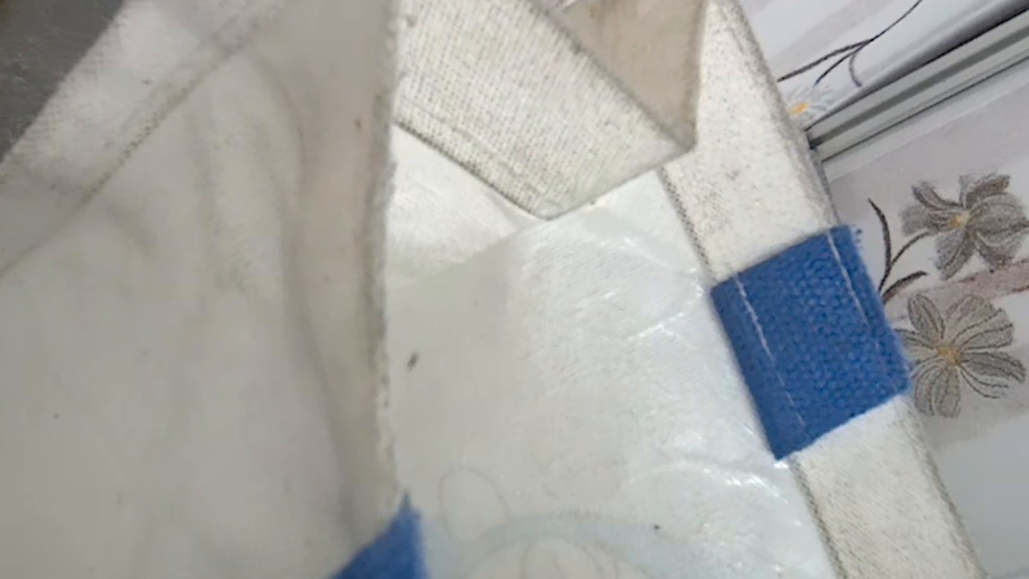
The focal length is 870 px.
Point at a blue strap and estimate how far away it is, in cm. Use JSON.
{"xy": [805, 325], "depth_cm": 19.5}
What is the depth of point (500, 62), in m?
0.151
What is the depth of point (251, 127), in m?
0.115
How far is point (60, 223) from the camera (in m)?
0.150
